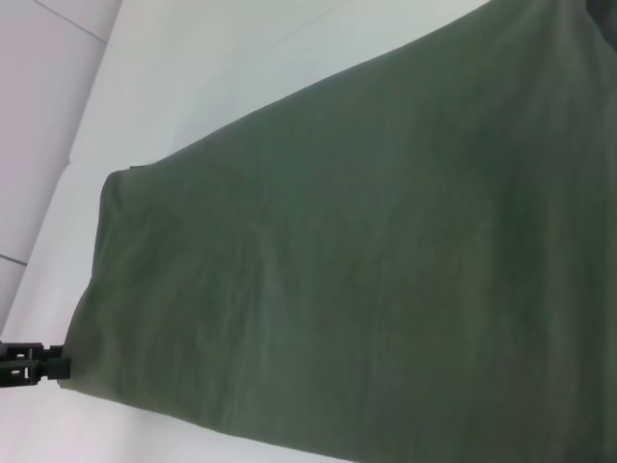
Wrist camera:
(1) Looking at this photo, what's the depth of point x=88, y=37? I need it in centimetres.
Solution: roughly 95.5 centimeters
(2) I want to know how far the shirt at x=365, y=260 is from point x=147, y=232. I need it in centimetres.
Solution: roughly 27.3 centimeters
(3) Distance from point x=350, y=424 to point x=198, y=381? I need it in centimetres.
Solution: roughly 14.6 centimeters
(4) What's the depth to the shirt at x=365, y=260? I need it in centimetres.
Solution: roughly 32.4 centimeters
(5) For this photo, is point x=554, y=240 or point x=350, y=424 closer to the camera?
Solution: point x=554, y=240
